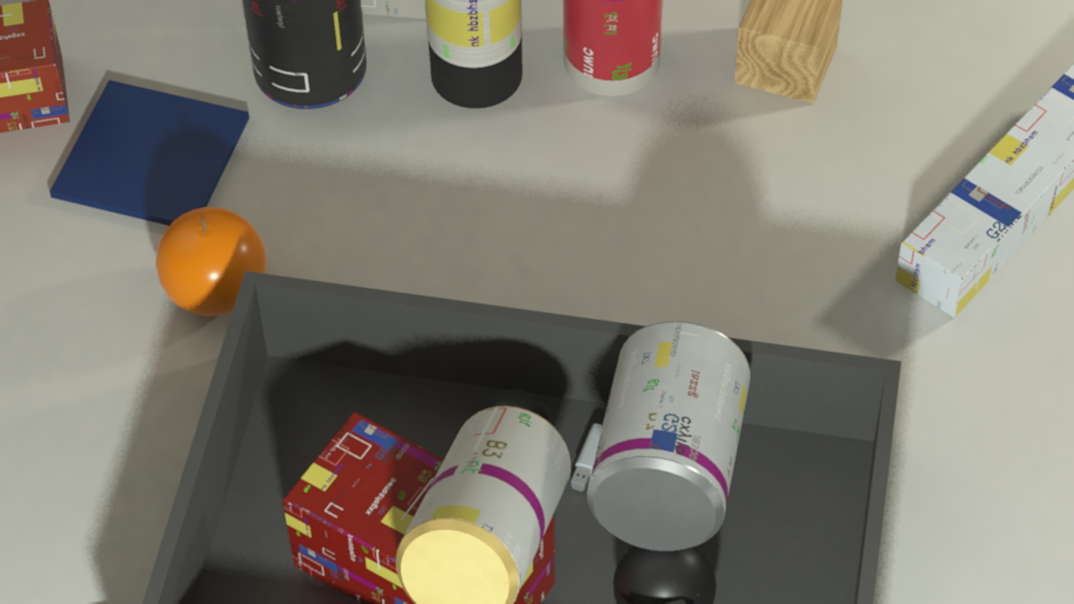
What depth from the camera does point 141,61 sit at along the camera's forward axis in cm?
169.0

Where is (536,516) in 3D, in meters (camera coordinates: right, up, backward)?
(0.000, -0.113, -1.356)

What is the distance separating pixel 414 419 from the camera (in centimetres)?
151.6

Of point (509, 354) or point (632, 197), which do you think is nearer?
point (509, 354)

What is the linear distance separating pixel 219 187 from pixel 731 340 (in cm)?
36.5

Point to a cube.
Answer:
[787,45]

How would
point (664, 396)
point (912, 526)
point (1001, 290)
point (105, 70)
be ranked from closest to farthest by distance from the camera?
point (664, 396), point (912, 526), point (1001, 290), point (105, 70)

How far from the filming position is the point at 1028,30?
1696mm

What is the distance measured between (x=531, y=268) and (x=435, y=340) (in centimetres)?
11.0

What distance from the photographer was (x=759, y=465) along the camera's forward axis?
149.4cm

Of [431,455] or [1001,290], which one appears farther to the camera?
[1001,290]

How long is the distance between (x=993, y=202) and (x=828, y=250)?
0.105 metres

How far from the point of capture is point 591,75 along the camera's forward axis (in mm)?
1656

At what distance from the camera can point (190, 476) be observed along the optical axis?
4.623ft

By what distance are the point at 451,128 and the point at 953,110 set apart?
0.322 meters

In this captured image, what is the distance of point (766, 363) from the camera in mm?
1460

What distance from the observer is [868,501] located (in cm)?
143.8

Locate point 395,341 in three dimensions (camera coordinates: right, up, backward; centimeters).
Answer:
(-8.3, -2.3, -150.9)
